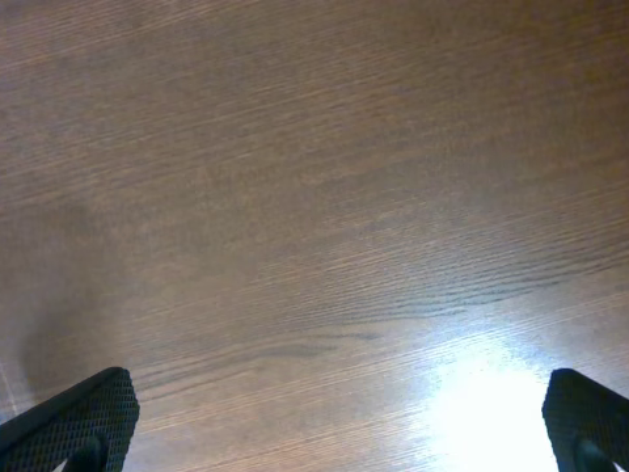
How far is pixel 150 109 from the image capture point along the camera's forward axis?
0.33 m

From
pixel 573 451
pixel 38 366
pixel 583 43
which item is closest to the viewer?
pixel 573 451

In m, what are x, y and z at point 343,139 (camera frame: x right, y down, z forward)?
(0.024, -0.076, 0.334)

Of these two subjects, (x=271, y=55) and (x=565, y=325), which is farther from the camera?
(x=565, y=325)

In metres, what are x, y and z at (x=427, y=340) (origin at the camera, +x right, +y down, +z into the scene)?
(0.096, 0.088, 0.353)

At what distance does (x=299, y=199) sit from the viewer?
34.0 cm

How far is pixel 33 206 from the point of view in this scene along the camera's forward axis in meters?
0.34

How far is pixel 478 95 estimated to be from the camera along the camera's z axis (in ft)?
1.08

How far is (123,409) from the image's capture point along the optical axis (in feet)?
0.30

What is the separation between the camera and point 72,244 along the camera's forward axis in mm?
344

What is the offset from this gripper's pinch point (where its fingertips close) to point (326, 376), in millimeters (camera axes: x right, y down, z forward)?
(6, 83, 262)

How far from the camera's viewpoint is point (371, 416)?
36.1cm

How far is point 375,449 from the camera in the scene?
36.4cm

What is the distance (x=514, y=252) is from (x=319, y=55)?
8.81 inches

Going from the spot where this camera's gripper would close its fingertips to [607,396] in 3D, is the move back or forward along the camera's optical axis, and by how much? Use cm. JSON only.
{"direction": "back", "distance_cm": 2.1}

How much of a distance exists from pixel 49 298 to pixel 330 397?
0.792 feet

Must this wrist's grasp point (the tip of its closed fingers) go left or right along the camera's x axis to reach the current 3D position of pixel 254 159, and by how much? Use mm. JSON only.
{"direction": "left", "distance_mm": 51}

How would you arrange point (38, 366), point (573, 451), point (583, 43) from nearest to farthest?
1. point (573, 451)
2. point (583, 43)
3. point (38, 366)

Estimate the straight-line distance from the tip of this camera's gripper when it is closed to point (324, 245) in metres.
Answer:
0.25

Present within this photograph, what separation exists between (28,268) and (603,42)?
0.49 m

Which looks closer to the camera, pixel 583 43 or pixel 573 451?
pixel 573 451

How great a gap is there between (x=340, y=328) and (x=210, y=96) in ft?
0.69

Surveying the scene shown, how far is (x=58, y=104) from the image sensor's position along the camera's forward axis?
0.33 meters

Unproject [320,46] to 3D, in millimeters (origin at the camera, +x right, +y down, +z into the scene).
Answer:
(5, -146, 326)

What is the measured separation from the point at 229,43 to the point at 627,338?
41.2 cm

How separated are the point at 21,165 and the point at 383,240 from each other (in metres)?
0.29

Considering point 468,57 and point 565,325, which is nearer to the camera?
point 468,57
